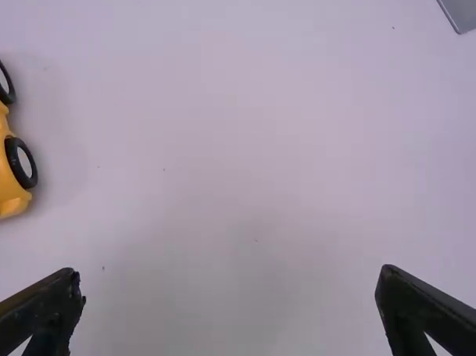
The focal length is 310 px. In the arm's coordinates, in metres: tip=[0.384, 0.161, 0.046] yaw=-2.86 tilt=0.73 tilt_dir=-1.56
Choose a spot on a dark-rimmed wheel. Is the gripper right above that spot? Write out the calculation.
Dark-rimmed wheel: at (21, 162)
Going straight down, the gripper lands at: (195, 268)
Error right in the picture ≈ -0.085 m
Error up in the picture ≈ 0.051 m
Picture right, in the arm's axes = (cos(yaw), sin(yaw)) = (cos(-2.86), sin(-2.86)) = (-0.961, -0.278)
Picture up, in the arm's axes = (-sin(yaw), cos(yaw)) = (0.278, -0.961)
Move = error right * picture right + error up * picture up = -0.085 * (-0.961, -0.278) + 0.051 * (0.278, -0.961) = (0.096, -0.025) m
Target = tip + move = (0.384, 0.161) + (0.096, -0.025) = (0.480, 0.136) m
Length of the move = sqrt(0.096^2 + (-0.025)^2) = 0.099 m
Lined up (within 0.02 m)? 0.099 >= 0.02, so no
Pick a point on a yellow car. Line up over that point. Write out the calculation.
Yellow car: at (5, 168)
Going straight down, the gripper lands at: (195, 268)
Error right in the picture ≈ -0.089 m
Error up in the picture ≈ 0.045 m
Picture right, in the arm's axes = (cos(yaw), sin(yaw)) = (cos(-2.86), sin(-2.86)) = (-0.961, -0.278)
Picture up, in the arm's axes = (-sin(yaw), cos(yaw)) = (0.278, -0.961)
Move = error right * picture right + error up * picture up = -0.089 * (-0.961, -0.278) + 0.045 * (0.278, -0.961) = (0.098, -0.019) m
Target = tip + move = (0.384, 0.161) + (0.098, -0.019) = (0.482, 0.142) m
Length of the move = sqrt(0.098^2 + (-0.019)^2) = 0.100 m
Lined up to begin with (within 0.02 m)? 0.100 >= 0.02, so no
